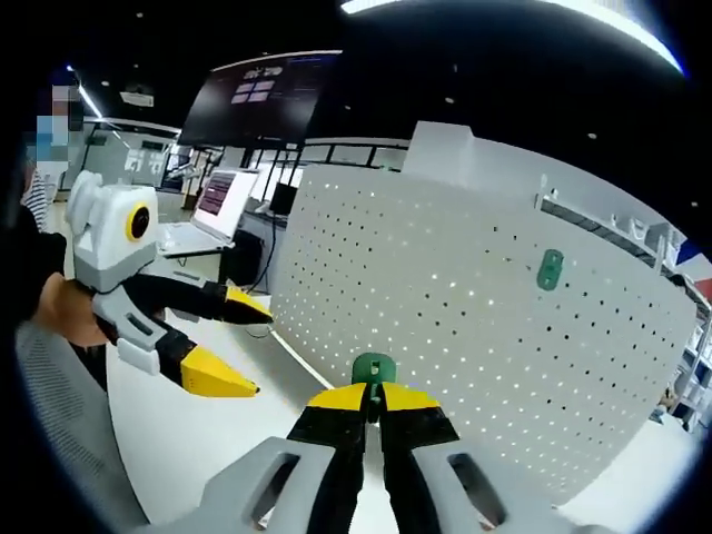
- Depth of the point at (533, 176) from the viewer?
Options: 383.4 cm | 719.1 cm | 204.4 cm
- 204.4 cm
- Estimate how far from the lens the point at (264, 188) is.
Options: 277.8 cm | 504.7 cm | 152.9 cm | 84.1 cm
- 504.7 cm
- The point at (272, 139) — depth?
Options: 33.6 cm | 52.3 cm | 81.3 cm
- 52.3 cm
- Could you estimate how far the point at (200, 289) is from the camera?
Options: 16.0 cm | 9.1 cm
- 16.0 cm
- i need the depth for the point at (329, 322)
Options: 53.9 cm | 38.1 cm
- 38.1 cm
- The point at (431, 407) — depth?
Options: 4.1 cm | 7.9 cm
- 7.9 cm
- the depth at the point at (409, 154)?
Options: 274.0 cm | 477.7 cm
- 274.0 cm
